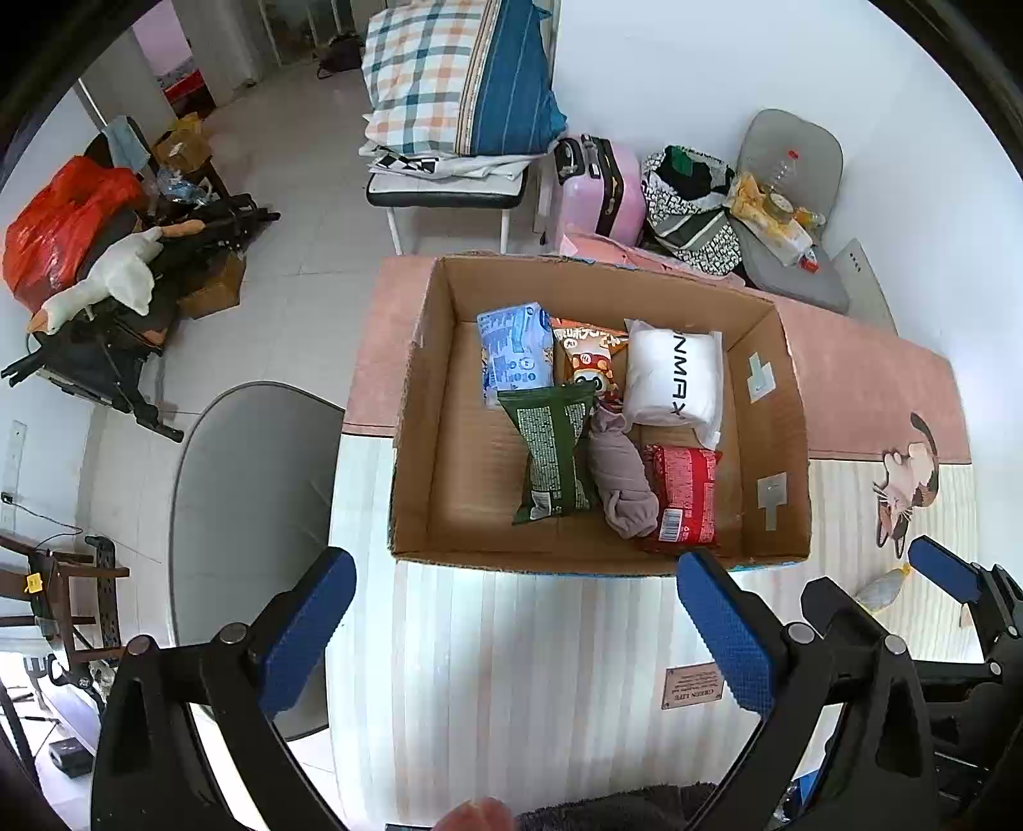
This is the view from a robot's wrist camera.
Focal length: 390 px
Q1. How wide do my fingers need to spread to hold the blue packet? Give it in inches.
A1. 2.5

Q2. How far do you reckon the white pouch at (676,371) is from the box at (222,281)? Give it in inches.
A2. 63.5

